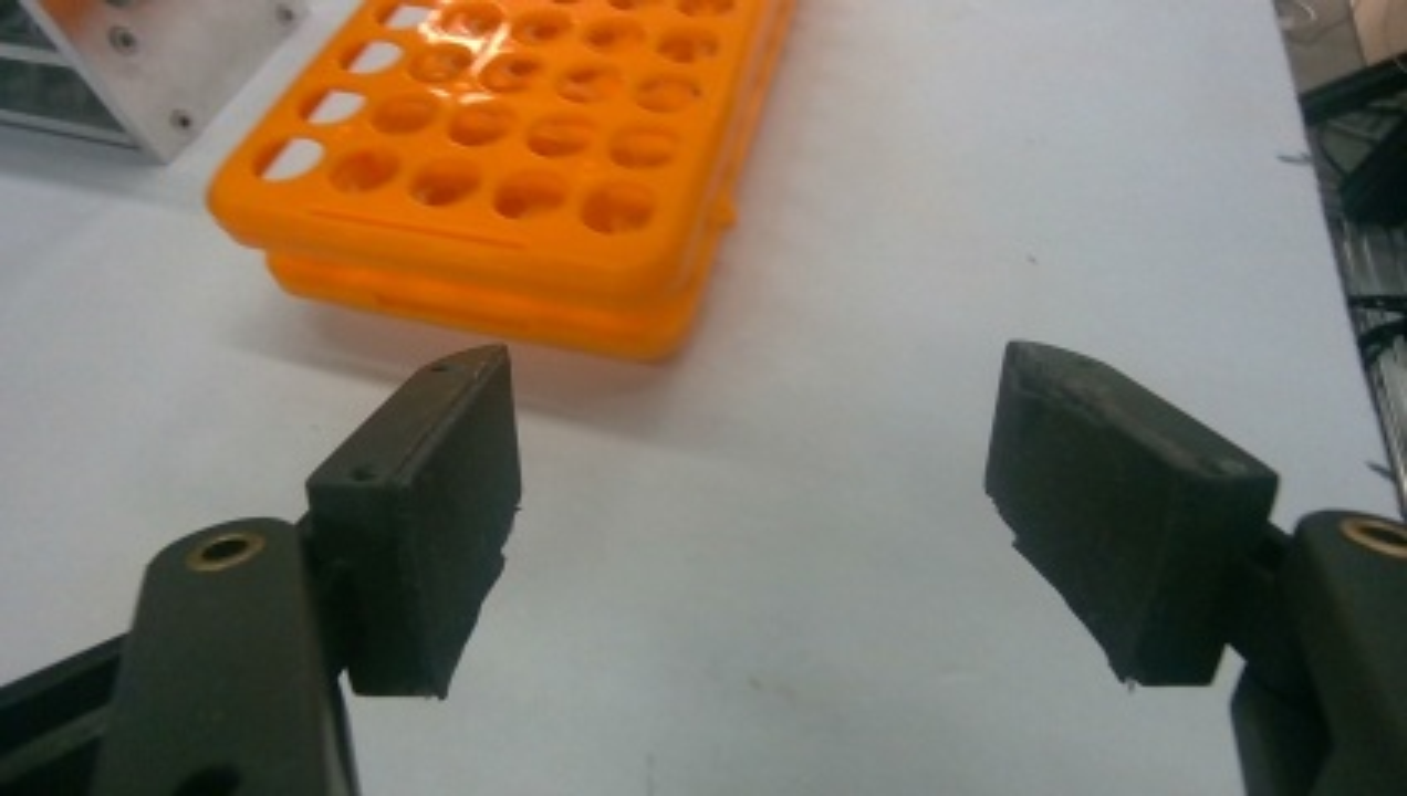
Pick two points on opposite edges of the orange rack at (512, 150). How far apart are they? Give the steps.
Physical span ≈ 12.8 cm
Opposite edges: (274, 104), (735, 184)
Span in the image = √((735 - 274)² + (184 - 104)²) = 468 px
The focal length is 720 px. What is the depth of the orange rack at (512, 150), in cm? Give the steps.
Depth = focal length × physical span / span in the image = 720 × 12.8 / 468 = 19.7 cm
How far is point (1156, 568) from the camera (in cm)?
7.3
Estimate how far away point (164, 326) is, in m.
0.22
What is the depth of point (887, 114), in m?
0.26
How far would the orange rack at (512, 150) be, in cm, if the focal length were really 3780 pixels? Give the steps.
Depth = focal length × physical span / span in the image = 3780 × 12.8 / 468 = 103.4 cm
